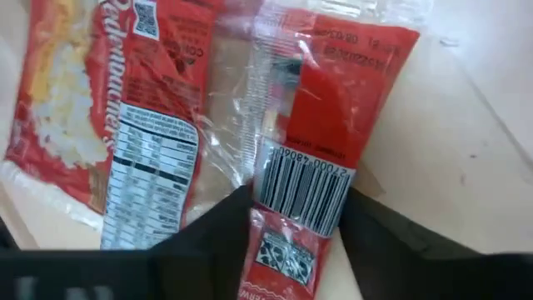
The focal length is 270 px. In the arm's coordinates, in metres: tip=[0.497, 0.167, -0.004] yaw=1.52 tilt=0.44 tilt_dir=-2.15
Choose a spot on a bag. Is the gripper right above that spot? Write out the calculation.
Bag: at (125, 116)
Going straight down, the gripper lands at: (292, 197)
Error right in the picture ≈ -0.067 m
Error up in the picture ≈ 0.032 m
Picture right, in the arm's axes = (cos(yaw), sin(yaw)) = (cos(1.52), sin(1.52)) = (0.051, 0.999)
Picture up, in the arm's axes = (-sin(yaw), cos(yaw)) = (-0.999, 0.051)
Move = error right * picture right + error up * picture up = -0.067 * (0.051, 0.999) + 0.032 * (-0.999, 0.051) = (-0.035, -0.065) m
Goal = tip + move = (0.497, 0.167) + (-0.035, -0.065) = (0.462, 0.102) m
Length of the move = sqrt((-0.035)^2 + (-0.065)^2) = 0.074 m
Lined up (within 0.02 m)? 0.074 >= 0.02, so no
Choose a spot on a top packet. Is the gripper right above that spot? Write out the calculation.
Top packet: at (312, 142)
Going straight down, the gripper lands at: (292, 197)
Error right in the picture ≈ 0.011 m
Error up in the picture ≈ 0.025 m
Picture right, in the arm's axes = (cos(yaw), sin(yaw)) = (cos(1.52), sin(1.52)) = (0.051, 0.999)
Picture up, in the arm's axes = (-sin(yaw), cos(yaw)) = (-0.999, 0.051)
Move = error right * picture right + error up * picture up = 0.011 * (0.051, 0.999) + 0.025 * (-0.999, 0.051) = (-0.024, 0.012) m
Goal = tip + move = (0.497, 0.167) + (-0.024, 0.012) = (0.473, 0.179) m
Length of the move = sqrt((-0.024)^2 + 0.012^2) = 0.027 m
Lined up (within 0.02 m)? 0.027 >= 0.02, so no
